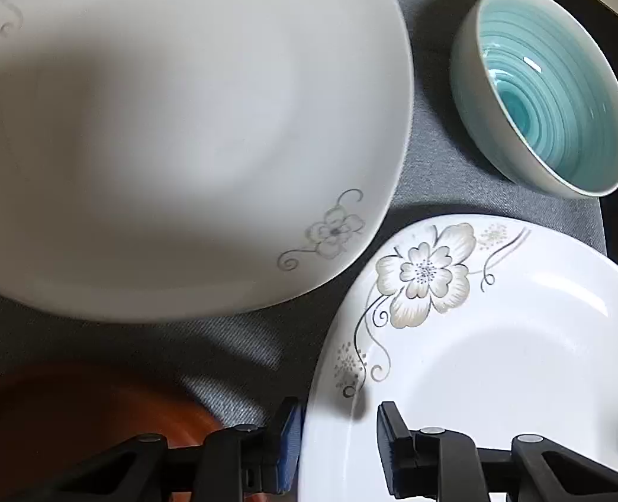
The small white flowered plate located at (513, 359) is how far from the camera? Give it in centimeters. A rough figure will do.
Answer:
19
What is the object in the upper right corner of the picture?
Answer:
A bowl
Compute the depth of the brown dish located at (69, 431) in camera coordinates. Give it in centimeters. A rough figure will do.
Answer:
14
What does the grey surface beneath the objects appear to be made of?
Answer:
It appears to be made of woven fabric.
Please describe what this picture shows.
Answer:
Two white plates with floral decoration, a bowl with a teal interior and a partly visible reddish-brown item rest on a grey fabric surface, with black gripper fingers at the bottom edge.
